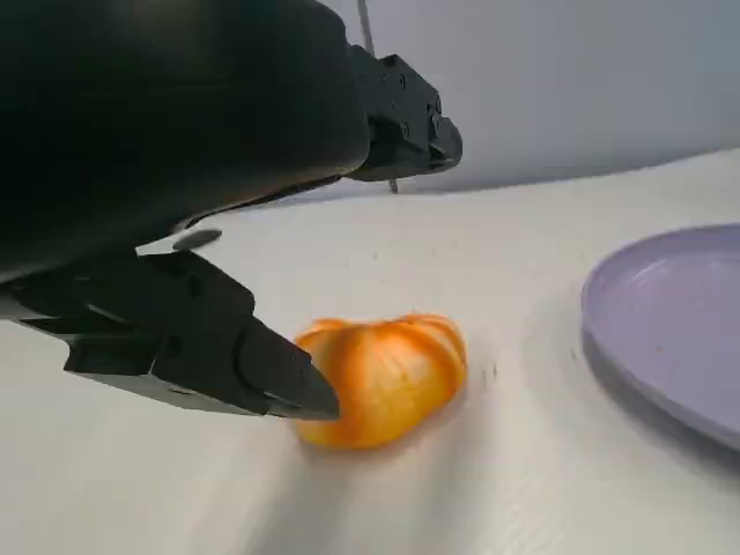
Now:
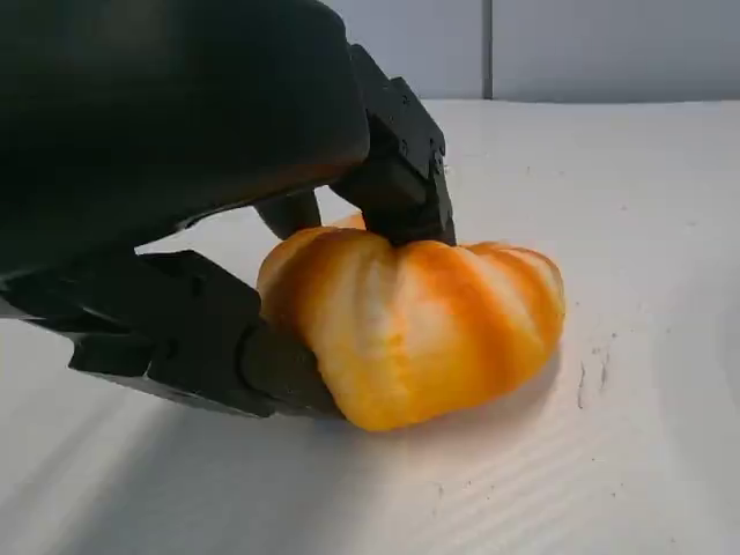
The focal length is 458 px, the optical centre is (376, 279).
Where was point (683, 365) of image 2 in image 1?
[543, 355]
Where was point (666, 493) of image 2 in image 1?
[539, 420]
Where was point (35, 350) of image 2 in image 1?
[107, 432]
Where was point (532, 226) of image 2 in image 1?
[446, 284]
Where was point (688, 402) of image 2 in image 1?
[547, 374]
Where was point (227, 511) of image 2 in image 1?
[299, 489]
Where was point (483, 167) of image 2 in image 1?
[405, 245]
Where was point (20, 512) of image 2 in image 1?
[158, 525]
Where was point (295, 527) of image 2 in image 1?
[344, 486]
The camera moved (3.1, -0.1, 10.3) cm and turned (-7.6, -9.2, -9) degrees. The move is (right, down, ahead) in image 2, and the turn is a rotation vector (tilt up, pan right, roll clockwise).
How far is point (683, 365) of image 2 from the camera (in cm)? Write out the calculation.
Match in image 1: (543, 355)
Lens distortion: small
Without the rotation = (543, 355) rotated by (7.6, 9.2, 9) degrees = (618, 329)
Parallax in x = 618 - 683 = -65 px
Pixels from centre = 618 - 376 = 242 px
Depth = (focal length * move right - pixels from centre * move ahead) / parallax = (458 * 3.1 - 242 * 10.3) / (-65) = (1419.8 - 2492.6) / (-65) = -1072.8 / (-65) = 16.5 cm
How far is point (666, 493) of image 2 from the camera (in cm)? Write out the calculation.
Match in image 1: (539, 420)
Lens distortion: small
Without the rotation = (539, 420) rotated by (7.6, 9.2, 9) degrees = (599, 393)
Parallax in y = 393 - 493 = -100 px
Pixels from centre = 393 - 279 = 114 px
Depth = (focal length * move down - pixels from centre * move ahead) / parallax = (458 * (-0.1) - 114 * 10.3) / (-100) = (-45.8 - 1174.2) / (-100) = -1220 / (-100) = 12.2 cm
